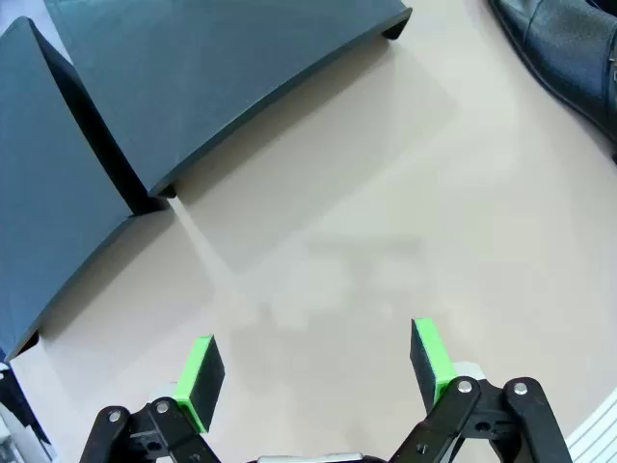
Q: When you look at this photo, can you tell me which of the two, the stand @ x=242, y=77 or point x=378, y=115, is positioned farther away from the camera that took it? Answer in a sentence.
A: Between the stand @ x=242, y=77 and point x=378, y=115, the object deeper in the scene is point x=378, y=115.
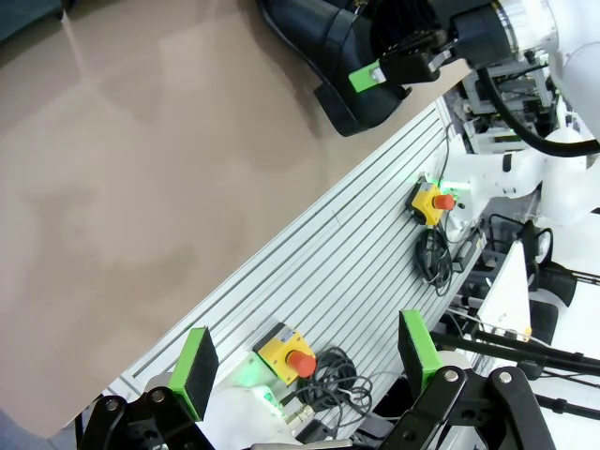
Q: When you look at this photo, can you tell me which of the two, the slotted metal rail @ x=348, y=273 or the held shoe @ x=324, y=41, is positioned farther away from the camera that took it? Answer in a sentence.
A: Between the slotted metal rail @ x=348, y=273 and the held shoe @ x=324, y=41, the object deeper in the scene is the slotted metal rail.
